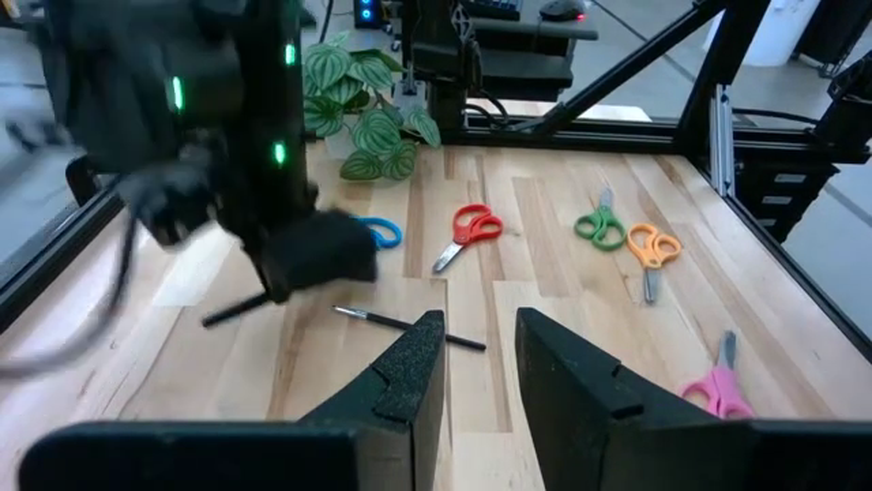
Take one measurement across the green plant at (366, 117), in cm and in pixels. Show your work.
Real size ≈ 18.2 cm
Opposite edges: (321, 43), (402, 177)
Apparent size = √((402 - 321)² + (177 - 43)²) = 157 px
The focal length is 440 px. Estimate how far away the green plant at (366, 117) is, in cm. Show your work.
Depth = focal length × real size / apparent size = 440 × 18.2 / 157 = 51.0 cm
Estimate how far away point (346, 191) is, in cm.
53.4
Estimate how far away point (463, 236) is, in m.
0.470
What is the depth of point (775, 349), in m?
0.379
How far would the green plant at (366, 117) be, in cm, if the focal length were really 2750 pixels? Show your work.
Depth = focal length × real size / apparent size = 2750 × 18.2 / 157 = 318.8 cm
